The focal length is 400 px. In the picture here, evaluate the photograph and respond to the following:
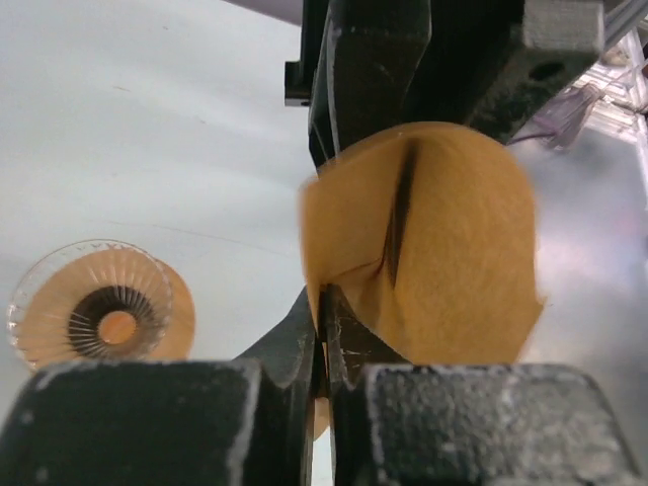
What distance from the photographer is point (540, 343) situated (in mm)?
553

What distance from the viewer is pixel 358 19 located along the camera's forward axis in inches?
3.41

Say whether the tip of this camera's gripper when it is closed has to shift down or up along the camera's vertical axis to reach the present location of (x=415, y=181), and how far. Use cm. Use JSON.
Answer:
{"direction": "up", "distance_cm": 3.9}

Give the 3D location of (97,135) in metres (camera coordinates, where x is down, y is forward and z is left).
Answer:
(-0.145, 0.513, 0.301)

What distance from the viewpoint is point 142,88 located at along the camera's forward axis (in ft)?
1.833

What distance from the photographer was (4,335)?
1.306 ft

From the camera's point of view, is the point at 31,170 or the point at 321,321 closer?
the point at 321,321

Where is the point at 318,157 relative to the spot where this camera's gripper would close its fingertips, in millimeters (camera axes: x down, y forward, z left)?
(-59, 35, 2)

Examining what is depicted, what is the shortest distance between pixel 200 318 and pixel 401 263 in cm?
36.4

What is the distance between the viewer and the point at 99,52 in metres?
0.566

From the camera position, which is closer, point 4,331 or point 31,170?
point 4,331

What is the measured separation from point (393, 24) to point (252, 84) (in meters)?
0.578

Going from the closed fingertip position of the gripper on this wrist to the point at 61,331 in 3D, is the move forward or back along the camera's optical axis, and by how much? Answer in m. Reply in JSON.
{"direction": "forward", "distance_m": 0.138}

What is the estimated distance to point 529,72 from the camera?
0.098 metres

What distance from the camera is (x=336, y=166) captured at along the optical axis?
114 mm

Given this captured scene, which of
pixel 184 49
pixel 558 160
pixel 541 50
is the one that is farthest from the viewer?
pixel 558 160

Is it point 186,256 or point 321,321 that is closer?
point 321,321

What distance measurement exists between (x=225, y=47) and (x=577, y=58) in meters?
0.641

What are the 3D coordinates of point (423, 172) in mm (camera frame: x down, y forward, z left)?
(-23, 125, -30)

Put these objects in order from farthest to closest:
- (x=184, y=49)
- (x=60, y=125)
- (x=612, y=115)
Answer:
(x=612, y=115), (x=184, y=49), (x=60, y=125)

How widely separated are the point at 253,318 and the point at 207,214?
14.8 cm

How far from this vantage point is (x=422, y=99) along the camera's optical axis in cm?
13.1

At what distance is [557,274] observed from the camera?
2.005ft

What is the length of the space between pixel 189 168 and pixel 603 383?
0.648 metres

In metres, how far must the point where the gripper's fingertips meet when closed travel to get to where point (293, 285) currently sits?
0.355

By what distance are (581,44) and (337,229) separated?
0.257 ft

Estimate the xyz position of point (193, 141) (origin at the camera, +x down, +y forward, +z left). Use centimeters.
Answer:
(-14.5, 54.6, 18.5)
